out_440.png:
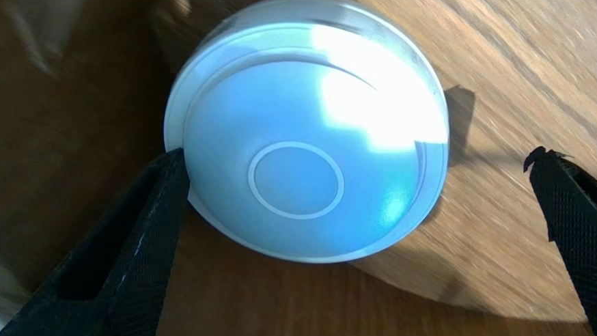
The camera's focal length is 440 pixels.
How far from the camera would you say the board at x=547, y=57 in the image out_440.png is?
roughly 6.0 inches
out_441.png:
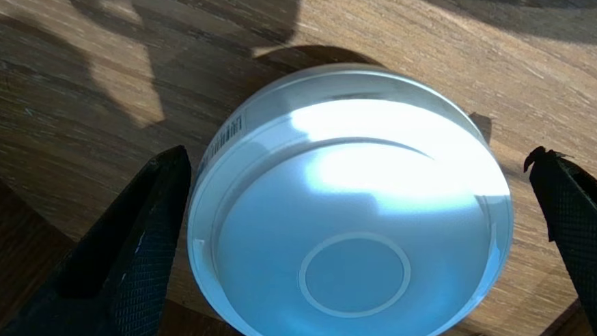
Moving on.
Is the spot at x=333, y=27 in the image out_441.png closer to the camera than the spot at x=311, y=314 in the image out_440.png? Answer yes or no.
yes
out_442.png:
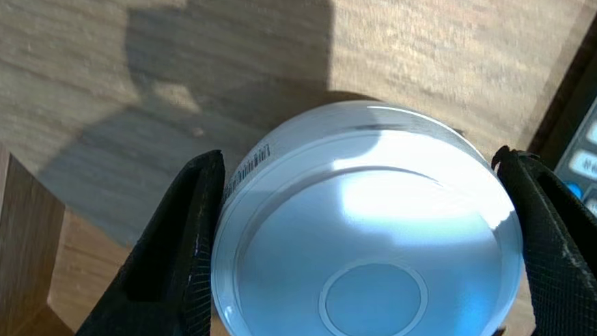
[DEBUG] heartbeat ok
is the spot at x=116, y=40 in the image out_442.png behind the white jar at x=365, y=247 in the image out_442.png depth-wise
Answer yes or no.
yes
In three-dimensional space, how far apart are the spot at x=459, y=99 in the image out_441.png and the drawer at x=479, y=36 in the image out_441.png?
roughly 0.8 inches
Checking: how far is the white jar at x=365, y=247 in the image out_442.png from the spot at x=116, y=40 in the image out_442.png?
roughly 5.3 inches
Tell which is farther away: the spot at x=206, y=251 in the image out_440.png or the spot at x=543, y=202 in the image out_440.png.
the spot at x=206, y=251 in the image out_440.png
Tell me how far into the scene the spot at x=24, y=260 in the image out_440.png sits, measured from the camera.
roughly 3.5 inches
